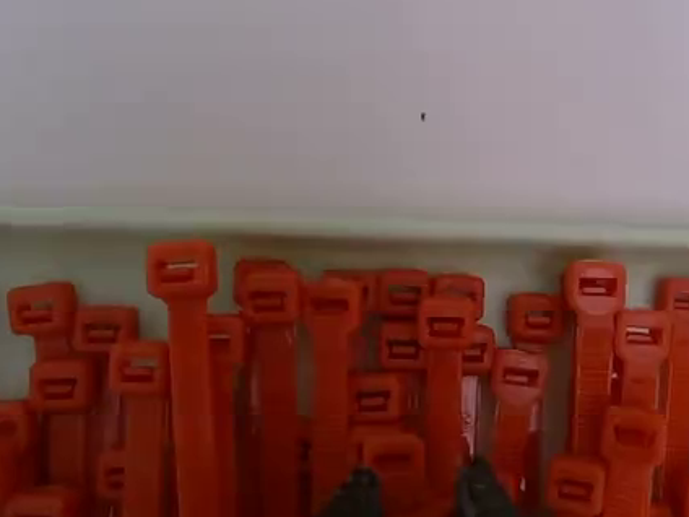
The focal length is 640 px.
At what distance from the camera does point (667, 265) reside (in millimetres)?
109

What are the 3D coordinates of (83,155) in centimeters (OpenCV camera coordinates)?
(-4.7, -1.9, 12.0)

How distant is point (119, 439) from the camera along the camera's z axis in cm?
10.6

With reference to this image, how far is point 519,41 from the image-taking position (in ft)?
0.405

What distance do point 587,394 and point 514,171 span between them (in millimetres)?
44

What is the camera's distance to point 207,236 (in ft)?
0.349

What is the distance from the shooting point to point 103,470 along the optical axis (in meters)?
0.102

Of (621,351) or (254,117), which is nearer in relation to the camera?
(621,351)

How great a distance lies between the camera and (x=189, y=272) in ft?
0.316

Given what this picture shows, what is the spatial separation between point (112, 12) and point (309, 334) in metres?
0.072

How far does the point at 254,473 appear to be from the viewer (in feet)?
0.333

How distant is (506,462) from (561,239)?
1.54 inches

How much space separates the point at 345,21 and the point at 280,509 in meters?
0.089

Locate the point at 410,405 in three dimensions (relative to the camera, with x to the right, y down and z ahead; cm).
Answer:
(1.1, 2.4, 10.4)

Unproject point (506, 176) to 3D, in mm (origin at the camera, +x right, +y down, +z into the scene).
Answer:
(31, -16, 120)

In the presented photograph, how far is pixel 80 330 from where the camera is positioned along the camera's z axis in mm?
107

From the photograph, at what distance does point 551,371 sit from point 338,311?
0.039m

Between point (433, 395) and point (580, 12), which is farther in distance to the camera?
point (580, 12)

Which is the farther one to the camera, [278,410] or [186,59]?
[186,59]

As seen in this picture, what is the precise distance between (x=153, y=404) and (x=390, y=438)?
0.121 feet

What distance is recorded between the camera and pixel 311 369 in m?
0.104
